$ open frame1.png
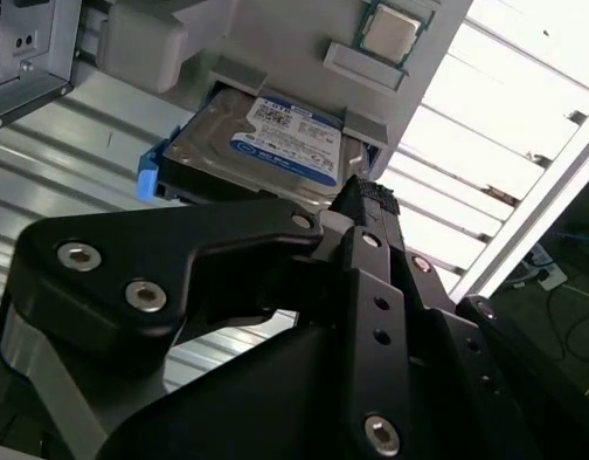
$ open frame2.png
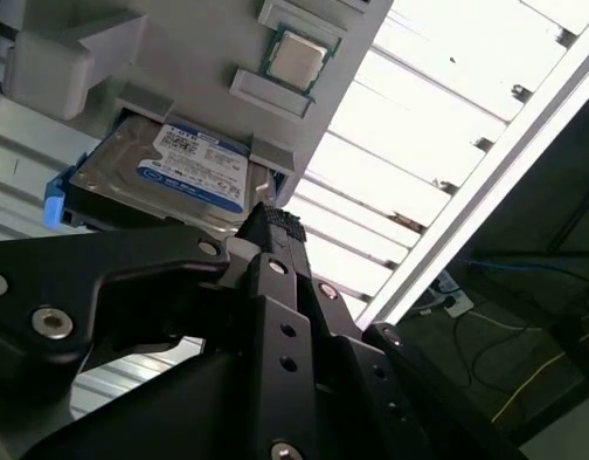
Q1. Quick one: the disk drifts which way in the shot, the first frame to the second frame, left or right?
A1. left

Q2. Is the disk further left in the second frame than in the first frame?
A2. yes

